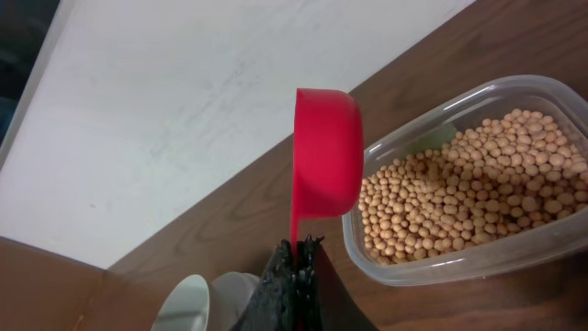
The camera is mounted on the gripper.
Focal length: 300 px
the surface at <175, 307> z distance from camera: 34.8 cm
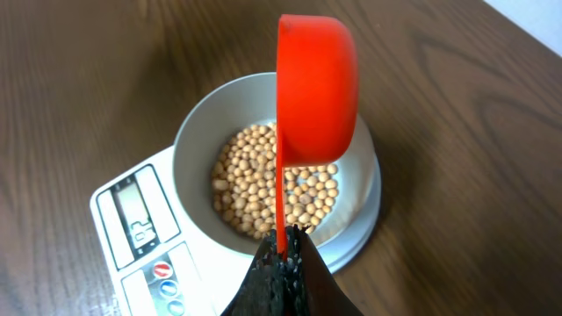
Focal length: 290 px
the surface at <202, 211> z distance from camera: 17.3 cm
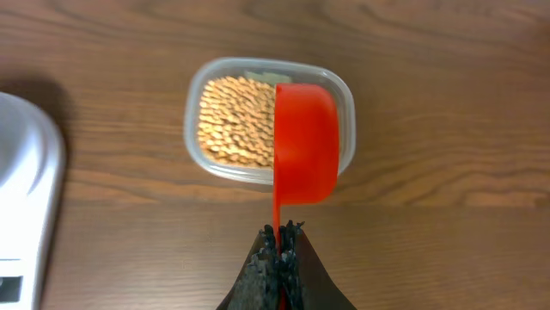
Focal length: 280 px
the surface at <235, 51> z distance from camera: 35.8 cm
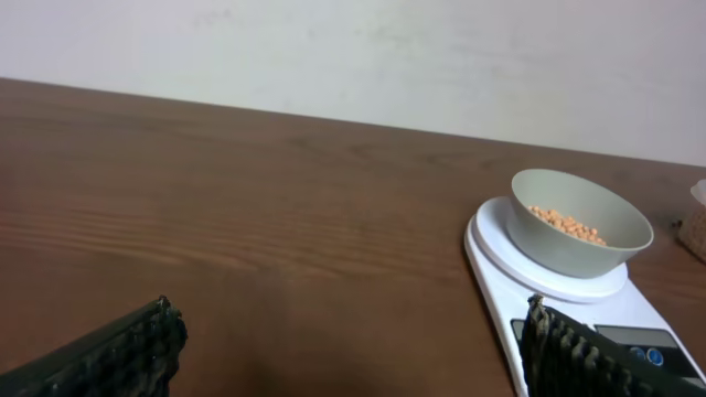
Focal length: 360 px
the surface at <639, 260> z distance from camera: 40.3 cm
